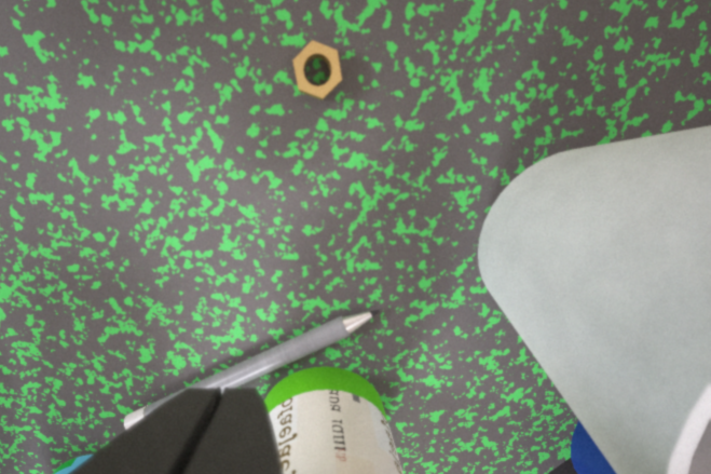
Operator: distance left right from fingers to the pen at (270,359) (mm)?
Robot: Right by 3 mm
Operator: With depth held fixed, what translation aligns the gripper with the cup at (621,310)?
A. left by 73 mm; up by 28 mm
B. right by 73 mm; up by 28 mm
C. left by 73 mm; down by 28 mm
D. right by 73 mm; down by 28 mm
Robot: B. right by 73 mm; up by 28 mm
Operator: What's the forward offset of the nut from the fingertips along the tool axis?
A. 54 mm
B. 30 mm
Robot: A. 54 mm
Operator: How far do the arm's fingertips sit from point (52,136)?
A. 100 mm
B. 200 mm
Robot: A. 100 mm
